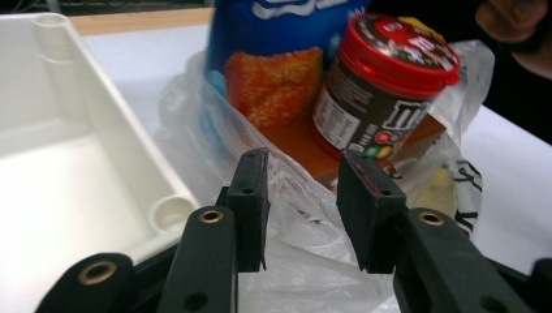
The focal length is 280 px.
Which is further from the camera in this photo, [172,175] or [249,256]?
[172,175]

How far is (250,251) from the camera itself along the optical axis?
0.08 meters

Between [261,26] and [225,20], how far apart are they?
2.4 cm

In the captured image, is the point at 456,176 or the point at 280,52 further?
the point at 456,176

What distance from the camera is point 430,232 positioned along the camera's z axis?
0.06 meters

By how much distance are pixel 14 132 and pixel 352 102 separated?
240mm

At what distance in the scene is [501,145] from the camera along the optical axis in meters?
0.34

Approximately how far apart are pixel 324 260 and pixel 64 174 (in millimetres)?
190

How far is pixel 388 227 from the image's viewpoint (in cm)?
7.5

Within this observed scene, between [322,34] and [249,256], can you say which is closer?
[249,256]

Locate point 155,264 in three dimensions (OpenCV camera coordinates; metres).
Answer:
(-0.028, 0.025, 0.064)

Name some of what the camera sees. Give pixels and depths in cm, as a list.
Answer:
- jar (379, 91): 14.5 cm
- plastic bag (306, 261): 18.6 cm

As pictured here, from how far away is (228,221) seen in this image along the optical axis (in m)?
0.07

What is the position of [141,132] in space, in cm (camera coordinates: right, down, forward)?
(-6.4, -1.2, 13.3)

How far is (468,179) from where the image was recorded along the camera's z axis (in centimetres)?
25.4

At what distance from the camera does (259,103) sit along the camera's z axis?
0.19 m

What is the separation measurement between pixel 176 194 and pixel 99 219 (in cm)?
10.1

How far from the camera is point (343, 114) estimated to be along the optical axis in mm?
165
